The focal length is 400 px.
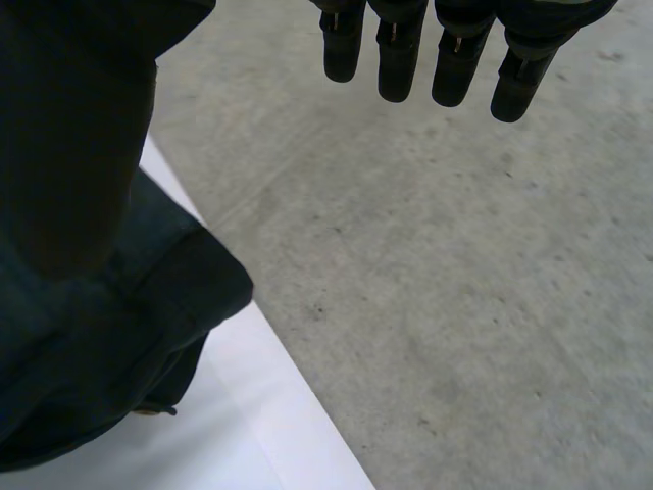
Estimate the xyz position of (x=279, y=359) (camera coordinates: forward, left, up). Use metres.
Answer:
(0.561, 0.061, -0.165)

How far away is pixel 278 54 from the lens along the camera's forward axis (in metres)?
0.635

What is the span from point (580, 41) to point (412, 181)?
0.264 m

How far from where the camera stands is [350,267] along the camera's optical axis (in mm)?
576

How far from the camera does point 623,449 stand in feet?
1.506

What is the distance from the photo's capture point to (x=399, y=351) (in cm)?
54.7

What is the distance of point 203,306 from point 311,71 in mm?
504

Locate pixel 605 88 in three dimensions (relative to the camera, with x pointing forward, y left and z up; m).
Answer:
(0.485, -0.344, 0.187)

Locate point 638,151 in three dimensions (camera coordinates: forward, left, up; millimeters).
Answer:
(470, -373, 106)

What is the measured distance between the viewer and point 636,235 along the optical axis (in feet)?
1.529

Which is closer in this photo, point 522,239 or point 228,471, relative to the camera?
point 228,471

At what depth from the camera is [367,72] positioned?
1.924 ft

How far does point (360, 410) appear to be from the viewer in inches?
22.02

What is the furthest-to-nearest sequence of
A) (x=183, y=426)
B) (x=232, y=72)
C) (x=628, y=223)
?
1. (x=232, y=72)
2. (x=628, y=223)
3. (x=183, y=426)

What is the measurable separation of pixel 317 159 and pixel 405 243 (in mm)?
181

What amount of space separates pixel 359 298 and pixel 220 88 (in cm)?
41.2

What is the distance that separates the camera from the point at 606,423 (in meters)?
0.466

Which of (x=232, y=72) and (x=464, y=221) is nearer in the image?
(x=464, y=221)

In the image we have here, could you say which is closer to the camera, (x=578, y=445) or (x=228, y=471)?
(x=228, y=471)

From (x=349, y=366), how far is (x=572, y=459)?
28.9cm

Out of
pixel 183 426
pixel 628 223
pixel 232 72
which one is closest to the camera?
pixel 183 426

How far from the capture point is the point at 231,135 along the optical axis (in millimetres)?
652

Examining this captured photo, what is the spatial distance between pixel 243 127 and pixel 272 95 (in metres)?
0.069
